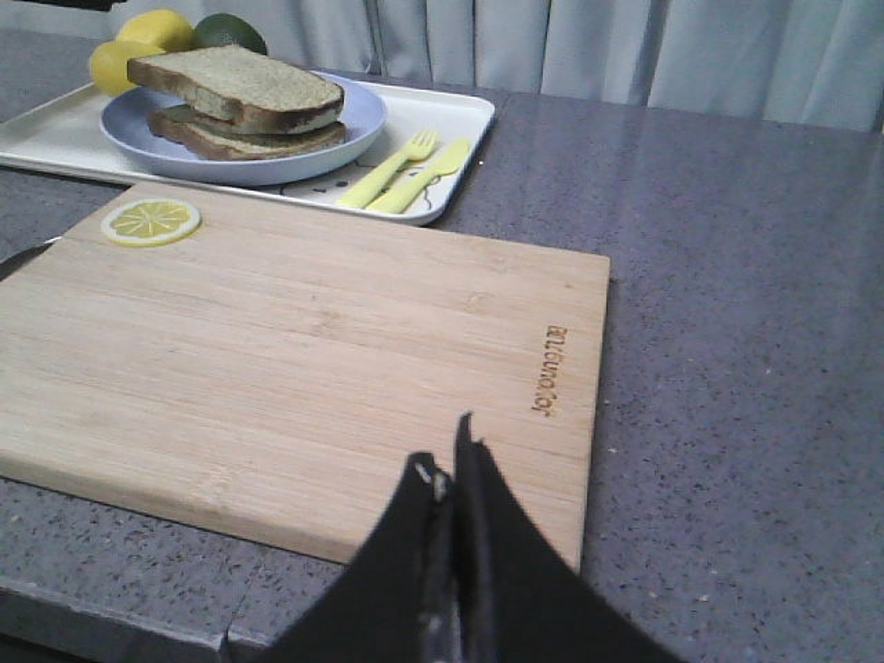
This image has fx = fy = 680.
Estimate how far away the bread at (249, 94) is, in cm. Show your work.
Real size ≈ 15.4 cm
Opposite edges: (142, 56), (331, 123)
Size in the image = √((331 - 142)² + (123 - 56)²) = 201 px
Depth = focal length × real size / size in the image = 680 × 15.4 / 201 = 52.1 cm
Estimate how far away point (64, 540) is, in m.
0.267
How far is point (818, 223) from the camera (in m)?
0.519
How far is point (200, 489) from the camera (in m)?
0.271
